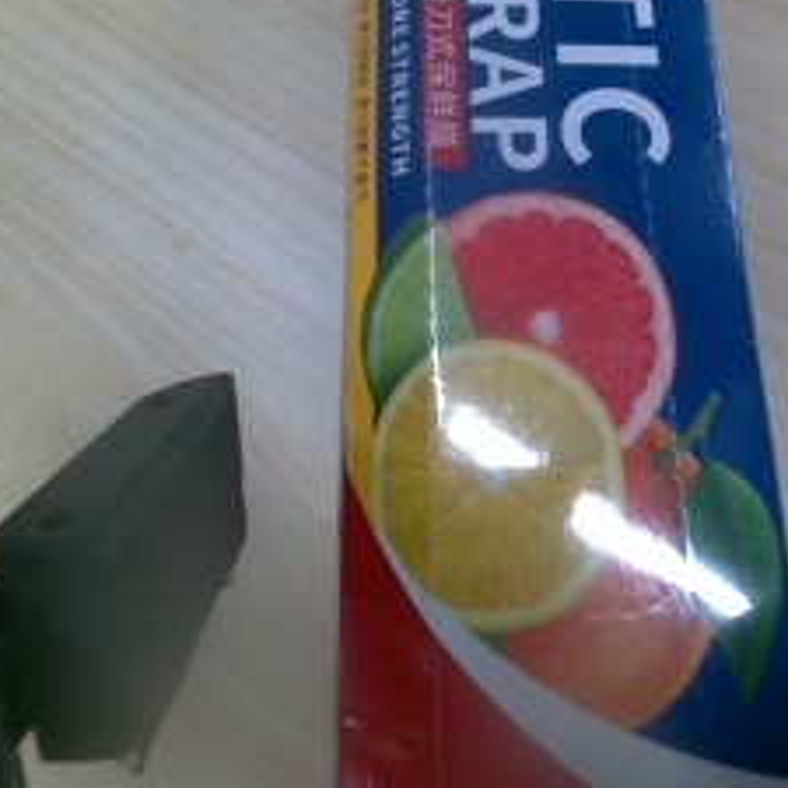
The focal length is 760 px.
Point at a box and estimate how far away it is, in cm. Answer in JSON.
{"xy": [572, 653], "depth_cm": 8.0}
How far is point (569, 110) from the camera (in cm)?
9.8
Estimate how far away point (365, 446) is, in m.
0.09
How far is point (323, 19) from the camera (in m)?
0.17
